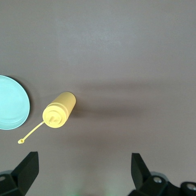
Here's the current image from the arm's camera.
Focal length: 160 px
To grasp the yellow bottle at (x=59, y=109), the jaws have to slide left.
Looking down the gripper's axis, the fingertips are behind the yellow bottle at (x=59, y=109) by 23.4 centimetres.
